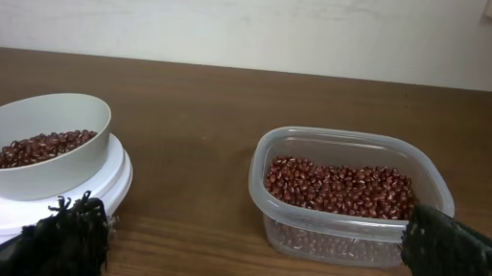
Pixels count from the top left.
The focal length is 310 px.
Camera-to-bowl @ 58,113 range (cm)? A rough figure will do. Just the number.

33

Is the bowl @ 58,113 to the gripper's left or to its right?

left

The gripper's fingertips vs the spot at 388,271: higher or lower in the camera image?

higher

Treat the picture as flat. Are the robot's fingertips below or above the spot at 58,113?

below

